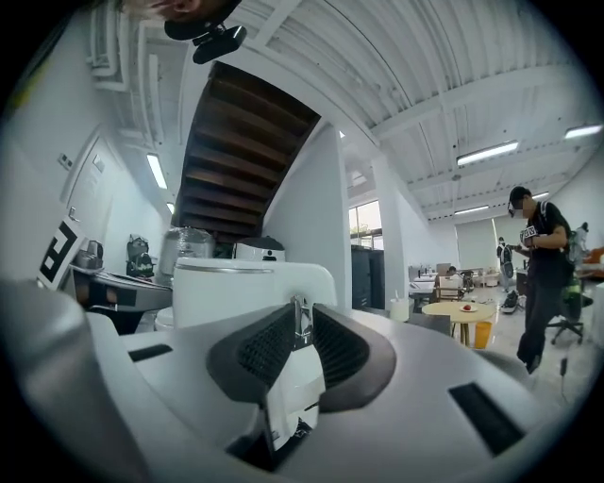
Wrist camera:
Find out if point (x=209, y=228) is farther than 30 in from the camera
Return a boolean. true
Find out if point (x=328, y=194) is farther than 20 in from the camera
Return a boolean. true
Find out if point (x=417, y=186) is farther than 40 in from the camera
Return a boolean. true
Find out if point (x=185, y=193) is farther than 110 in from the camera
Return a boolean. false
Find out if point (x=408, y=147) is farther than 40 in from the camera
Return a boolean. true
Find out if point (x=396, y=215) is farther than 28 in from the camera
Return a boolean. true
